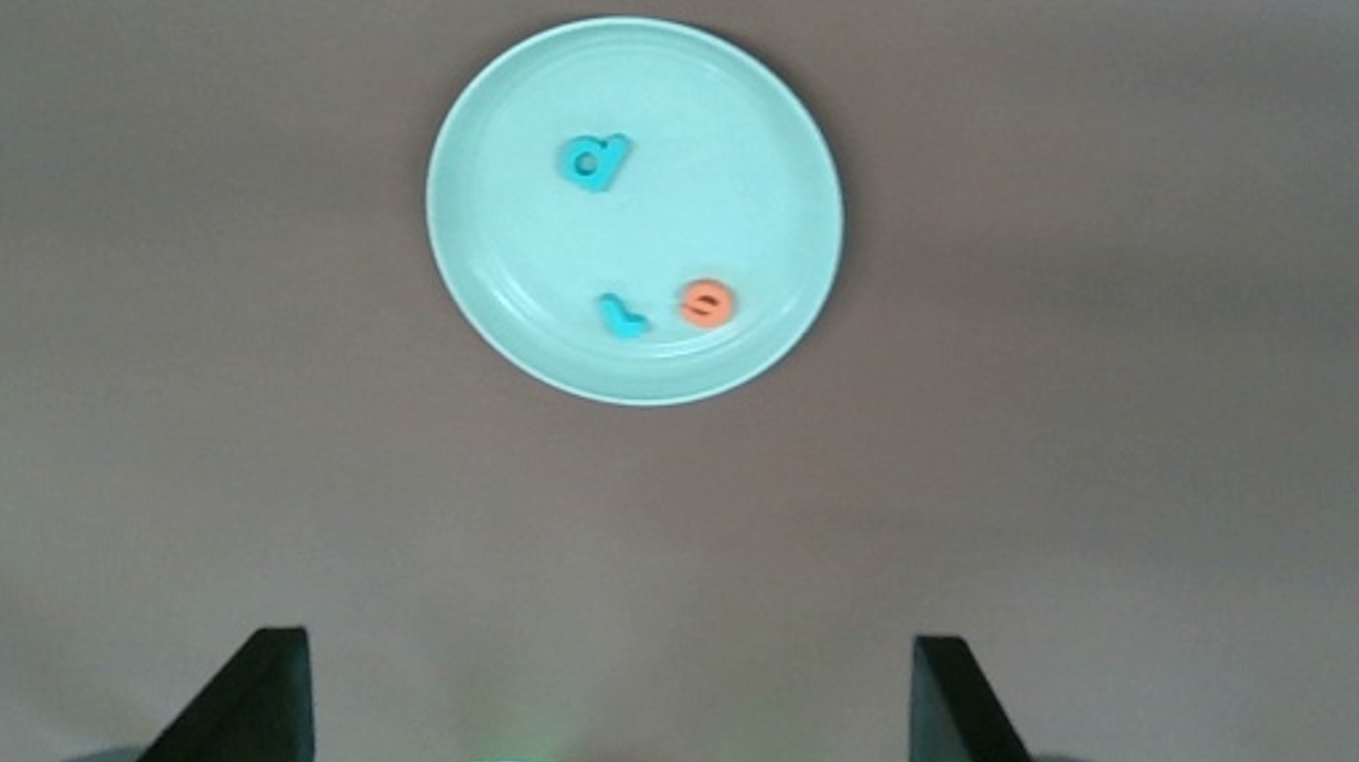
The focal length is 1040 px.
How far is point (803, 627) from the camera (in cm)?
62.5
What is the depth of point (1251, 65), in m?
0.454
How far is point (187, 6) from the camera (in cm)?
49.0
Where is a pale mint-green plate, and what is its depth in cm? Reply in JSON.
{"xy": [726, 193], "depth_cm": 50.2}
